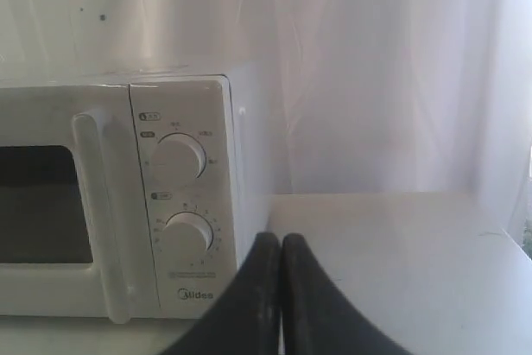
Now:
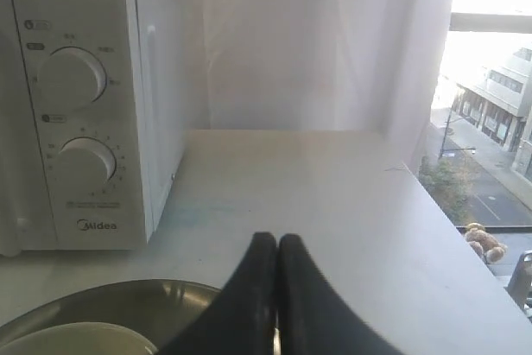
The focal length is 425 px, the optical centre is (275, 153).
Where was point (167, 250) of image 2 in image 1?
hidden
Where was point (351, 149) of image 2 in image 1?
[440, 211]
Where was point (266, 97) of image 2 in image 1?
[347, 160]
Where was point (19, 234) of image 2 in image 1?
[128, 303]
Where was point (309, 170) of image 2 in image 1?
[397, 235]
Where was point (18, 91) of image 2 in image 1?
[132, 173]
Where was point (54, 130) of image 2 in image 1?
[161, 206]
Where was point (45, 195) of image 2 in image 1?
[151, 266]
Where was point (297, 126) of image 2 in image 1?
[380, 188]
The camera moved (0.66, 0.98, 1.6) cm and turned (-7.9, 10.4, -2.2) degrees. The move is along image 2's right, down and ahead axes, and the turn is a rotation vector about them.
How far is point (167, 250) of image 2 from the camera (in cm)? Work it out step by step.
Same point in image 1: hidden, so can't triangulate
Estimated depth: about 42.6 cm
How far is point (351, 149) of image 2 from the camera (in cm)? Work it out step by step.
Same point in image 1: (440, 211)
Lens distortion: small
With the camera's turn undone = (440, 211) rotated by (7.9, -10.4, 2.2) degrees = (354, 155)
Parallax in y = 155 - 149 = 6 px, too small to triangulate
Estimated depth: about 69.4 cm
